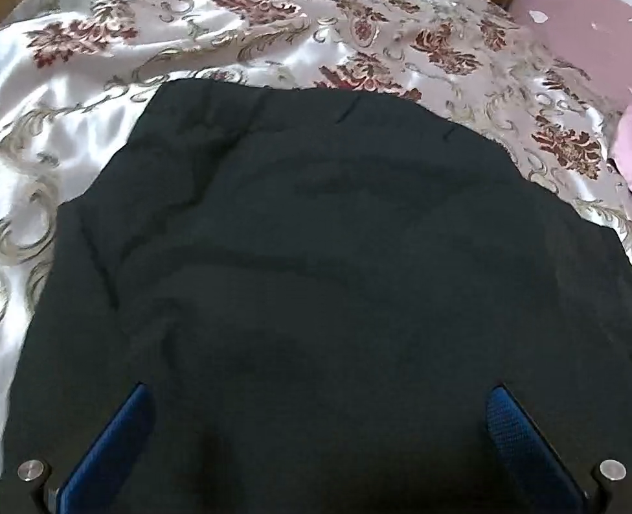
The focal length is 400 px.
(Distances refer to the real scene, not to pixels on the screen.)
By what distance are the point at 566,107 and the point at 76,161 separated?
862mm

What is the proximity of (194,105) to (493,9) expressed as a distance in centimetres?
147.1

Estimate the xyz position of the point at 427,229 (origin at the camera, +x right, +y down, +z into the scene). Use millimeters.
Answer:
(53, -13, 184)

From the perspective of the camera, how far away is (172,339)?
0.143 m

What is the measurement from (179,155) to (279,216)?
7.8cm

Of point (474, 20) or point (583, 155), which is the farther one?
point (474, 20)

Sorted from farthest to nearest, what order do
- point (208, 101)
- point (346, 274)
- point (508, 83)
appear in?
point (508, 83), point (208, 101), point (346, 274)

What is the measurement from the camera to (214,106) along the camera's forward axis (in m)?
0.242

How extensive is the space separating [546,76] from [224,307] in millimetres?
1007

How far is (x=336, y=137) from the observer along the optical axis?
22.5 cm

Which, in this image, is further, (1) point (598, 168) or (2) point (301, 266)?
(1) point (598, 168)

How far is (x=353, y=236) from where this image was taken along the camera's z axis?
179mm

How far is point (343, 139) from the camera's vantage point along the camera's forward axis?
0.734 feet

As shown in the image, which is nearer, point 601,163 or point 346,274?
point 346,274

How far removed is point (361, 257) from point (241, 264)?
0.052m

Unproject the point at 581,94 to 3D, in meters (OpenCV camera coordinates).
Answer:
(0.681, -0.427, 0.798)

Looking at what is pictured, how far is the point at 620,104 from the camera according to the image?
0.842 meters

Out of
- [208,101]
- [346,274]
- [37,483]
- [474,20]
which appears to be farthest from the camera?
[474,20]

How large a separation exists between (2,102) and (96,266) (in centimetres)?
26.0

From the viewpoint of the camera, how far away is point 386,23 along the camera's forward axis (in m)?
0.607

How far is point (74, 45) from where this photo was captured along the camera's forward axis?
31.3 centimetres

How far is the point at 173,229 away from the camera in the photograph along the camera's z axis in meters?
0.184

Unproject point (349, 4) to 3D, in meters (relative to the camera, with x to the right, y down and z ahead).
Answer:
(0.071, -0.546, 0.734)
